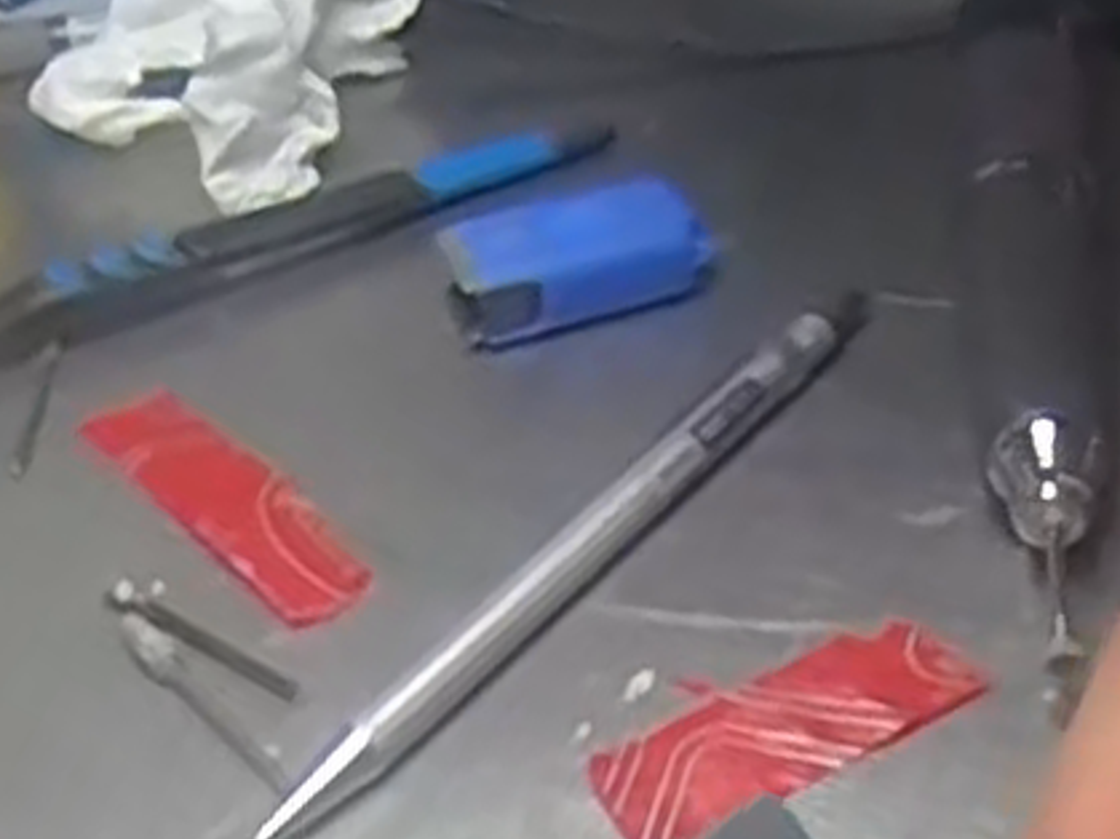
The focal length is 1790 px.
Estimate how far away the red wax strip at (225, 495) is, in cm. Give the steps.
Edges: (126, 404), (349, 609)
Actual size ~ 4.8 cm
Size in the image = sqrt((349 - 126)**2 + (609 - 404)**2) = 303 px
Distance from the camera = focal length * actual size / size in the image = 1790 * 4.8 / 303 = 28.4 cm
